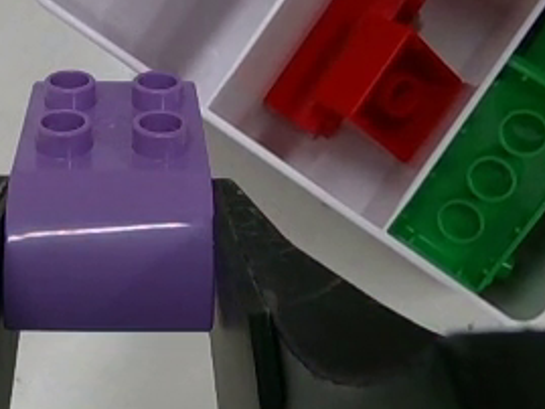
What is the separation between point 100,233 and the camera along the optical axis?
0.386ft

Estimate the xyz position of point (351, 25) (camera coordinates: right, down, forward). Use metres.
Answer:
(0.025, -0.057, 0.256)

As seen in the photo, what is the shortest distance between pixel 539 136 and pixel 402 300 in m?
0.089

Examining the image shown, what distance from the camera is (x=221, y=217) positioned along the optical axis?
12.1cm

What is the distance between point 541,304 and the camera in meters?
0.225

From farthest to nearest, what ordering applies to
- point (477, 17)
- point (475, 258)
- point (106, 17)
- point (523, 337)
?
point (477, 17) → point (475, 258) → point (106, 17) → point (523, 337)

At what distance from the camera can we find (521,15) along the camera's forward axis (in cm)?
21.7

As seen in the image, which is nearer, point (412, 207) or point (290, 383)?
point (290, 383)

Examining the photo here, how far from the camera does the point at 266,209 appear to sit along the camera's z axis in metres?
0.294

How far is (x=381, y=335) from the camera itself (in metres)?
0.080

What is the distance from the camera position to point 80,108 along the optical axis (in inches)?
5.61

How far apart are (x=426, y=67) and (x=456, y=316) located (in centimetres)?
9.3

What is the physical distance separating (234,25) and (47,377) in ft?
0.487

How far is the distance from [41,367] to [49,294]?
0.189m

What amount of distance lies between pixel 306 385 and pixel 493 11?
0.770 feet

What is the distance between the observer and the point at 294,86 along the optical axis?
25.7cm

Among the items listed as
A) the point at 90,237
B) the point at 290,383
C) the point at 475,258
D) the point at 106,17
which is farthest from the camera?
the point at 475,258

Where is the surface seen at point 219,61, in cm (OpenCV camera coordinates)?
(-2.0, -5.3, 29.1)

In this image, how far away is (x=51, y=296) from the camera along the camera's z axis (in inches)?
4.69

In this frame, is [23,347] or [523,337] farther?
[23,347]

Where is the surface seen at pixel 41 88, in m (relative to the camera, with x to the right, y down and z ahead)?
(-0.044, -0.022, 0.147)

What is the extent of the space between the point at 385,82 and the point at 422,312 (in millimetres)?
91

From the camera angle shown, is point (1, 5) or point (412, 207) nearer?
point (412, 207)
